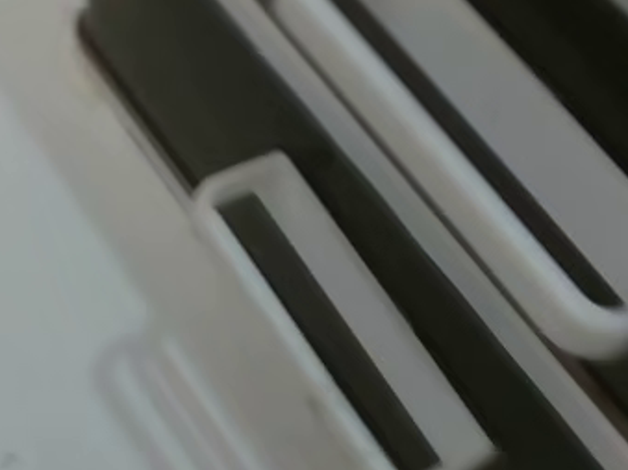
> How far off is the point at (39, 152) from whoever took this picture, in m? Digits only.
0.376
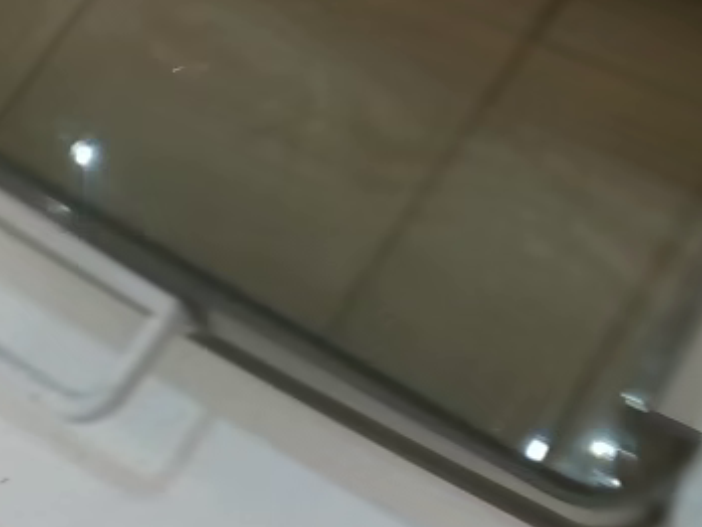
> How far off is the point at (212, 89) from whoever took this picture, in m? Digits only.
0.367
